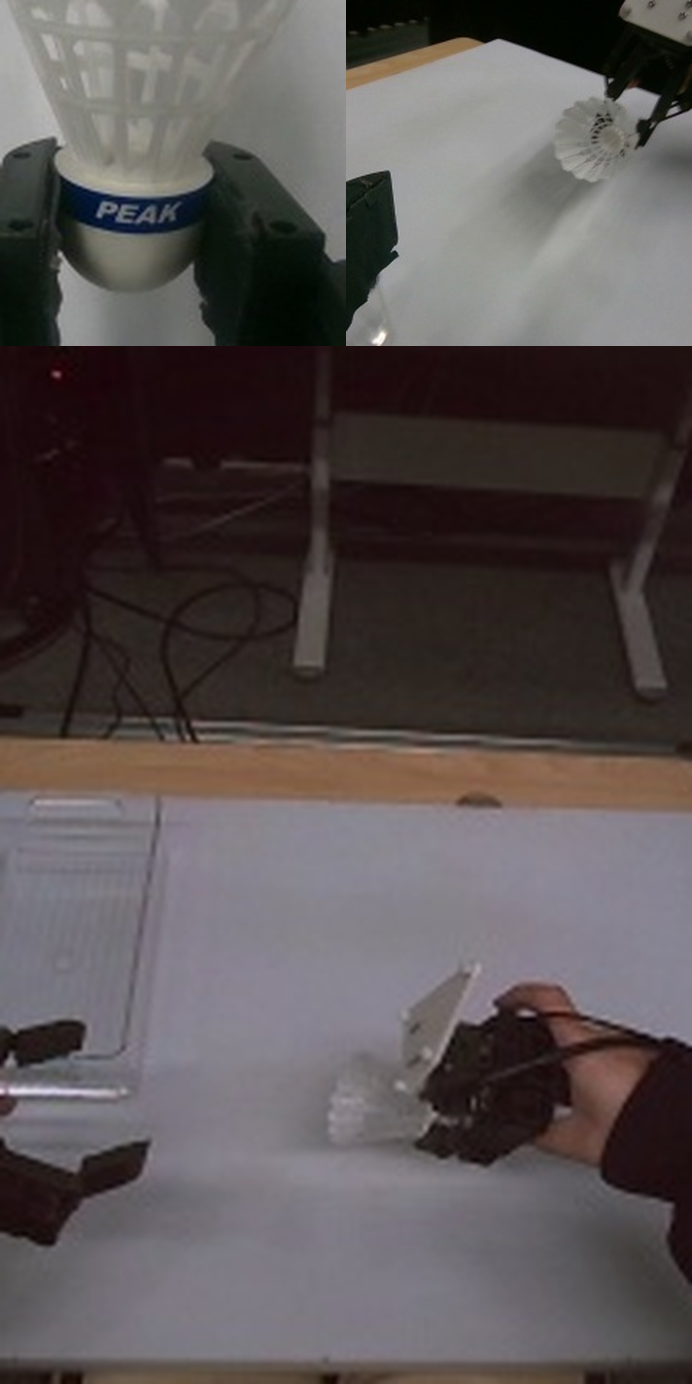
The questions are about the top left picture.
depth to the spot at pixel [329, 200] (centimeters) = 19.3
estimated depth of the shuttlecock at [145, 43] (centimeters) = 5.9
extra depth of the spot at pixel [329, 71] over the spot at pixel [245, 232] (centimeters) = 11.8
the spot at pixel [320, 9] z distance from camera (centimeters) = 19.3
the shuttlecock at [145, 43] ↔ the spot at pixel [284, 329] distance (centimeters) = 4.0
